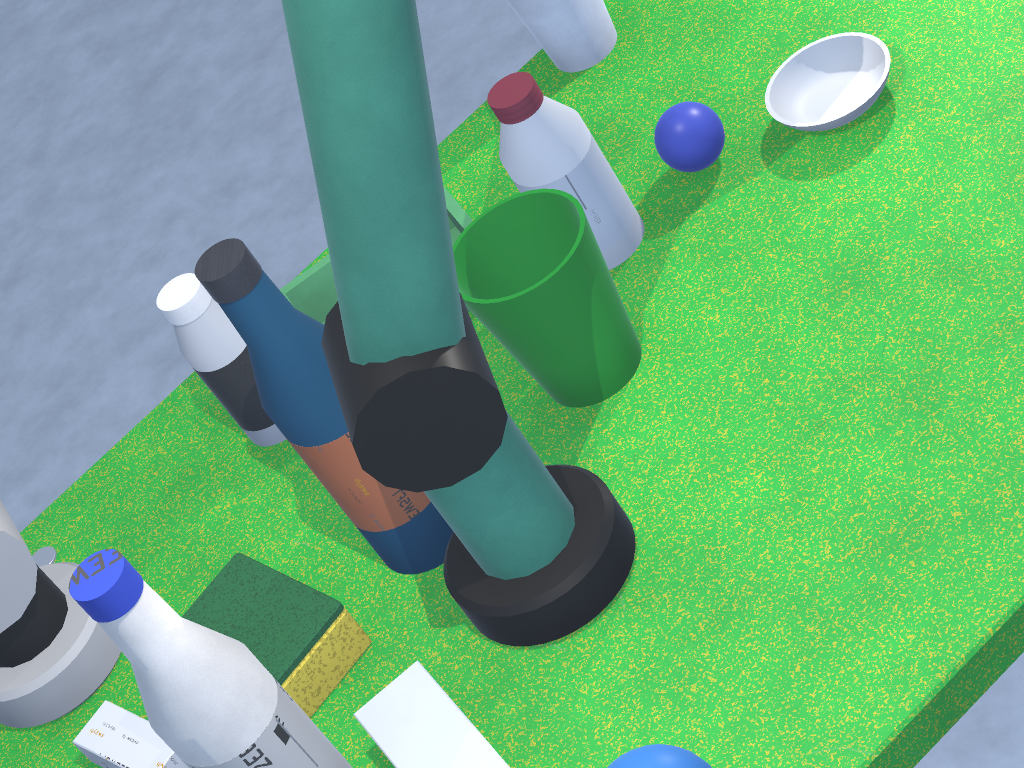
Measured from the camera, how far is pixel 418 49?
113.6 centimetres

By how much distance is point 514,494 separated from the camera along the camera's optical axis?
1.292 meters

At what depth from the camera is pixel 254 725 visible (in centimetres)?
121.3

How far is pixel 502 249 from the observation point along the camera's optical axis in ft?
4.731

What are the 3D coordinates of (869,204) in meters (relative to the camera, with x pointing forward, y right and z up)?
(1.450, 0.206, 0.103)

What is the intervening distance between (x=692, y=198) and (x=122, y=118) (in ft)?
6.946

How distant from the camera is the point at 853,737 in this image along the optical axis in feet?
3.947

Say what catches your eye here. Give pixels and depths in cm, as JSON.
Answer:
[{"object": "bowl", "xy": [829, 82], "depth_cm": 153.4}]

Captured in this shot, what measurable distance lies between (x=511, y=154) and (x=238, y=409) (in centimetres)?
23.2

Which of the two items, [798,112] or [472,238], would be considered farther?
[798,112]

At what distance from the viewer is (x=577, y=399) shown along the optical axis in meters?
1.440

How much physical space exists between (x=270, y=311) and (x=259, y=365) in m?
0.036

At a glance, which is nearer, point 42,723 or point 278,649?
point 278,649

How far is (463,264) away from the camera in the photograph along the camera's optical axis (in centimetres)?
142.4

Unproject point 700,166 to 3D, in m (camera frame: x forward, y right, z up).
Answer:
(1.523, 0.114, 0.131)

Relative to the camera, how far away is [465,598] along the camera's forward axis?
133.5 cm

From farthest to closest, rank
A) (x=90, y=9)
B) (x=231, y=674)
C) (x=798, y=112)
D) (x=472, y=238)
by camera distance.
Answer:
(x=90, y=9) > (x=798, y=112) > (x=472, y=238) > (x=231, y=674)

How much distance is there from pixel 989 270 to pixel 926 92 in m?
0.166
